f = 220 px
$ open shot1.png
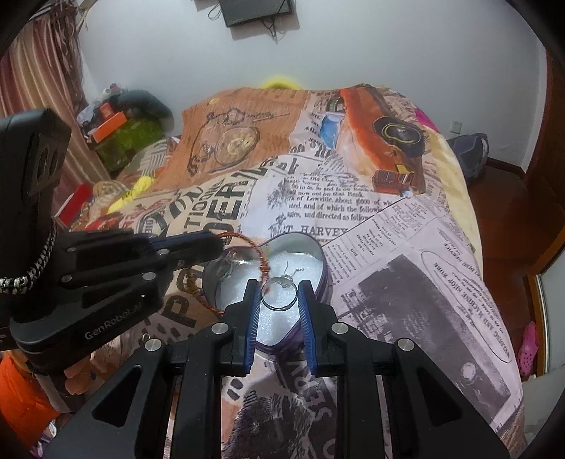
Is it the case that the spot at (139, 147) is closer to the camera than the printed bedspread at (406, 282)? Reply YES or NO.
NO.
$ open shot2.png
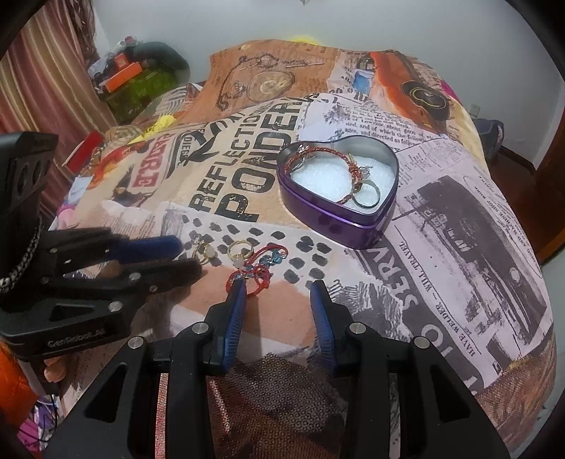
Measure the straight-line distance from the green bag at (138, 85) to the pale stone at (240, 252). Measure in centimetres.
160
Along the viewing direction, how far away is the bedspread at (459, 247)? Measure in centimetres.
12
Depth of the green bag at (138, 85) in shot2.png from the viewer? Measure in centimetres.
100
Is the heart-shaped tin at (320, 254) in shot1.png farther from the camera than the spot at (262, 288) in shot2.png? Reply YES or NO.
YES.
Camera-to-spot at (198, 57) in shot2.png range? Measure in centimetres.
113
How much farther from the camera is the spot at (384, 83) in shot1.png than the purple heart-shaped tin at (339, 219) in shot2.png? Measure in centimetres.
81
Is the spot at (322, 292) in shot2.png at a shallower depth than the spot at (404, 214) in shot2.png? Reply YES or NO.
YES.
